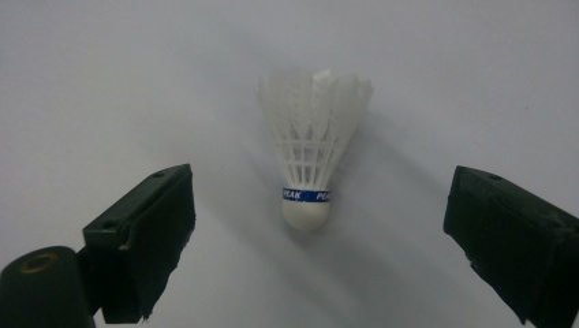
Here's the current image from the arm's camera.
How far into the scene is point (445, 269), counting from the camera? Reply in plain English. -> Looks like 16.6 centimeters.
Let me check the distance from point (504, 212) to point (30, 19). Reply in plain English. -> 27.8 centimeters
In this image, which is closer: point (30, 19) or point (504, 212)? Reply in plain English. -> I'd say point (504, 212).
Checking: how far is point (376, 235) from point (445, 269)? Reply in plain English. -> Roughly 4.3 centimeters in a straight line.
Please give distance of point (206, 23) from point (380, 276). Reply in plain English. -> 19.4 centimeters or so.
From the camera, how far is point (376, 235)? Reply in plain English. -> Roughly 16.9 centimeters from the viewpoint.
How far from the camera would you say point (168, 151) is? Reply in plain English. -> It's 17.8 centimeters away.
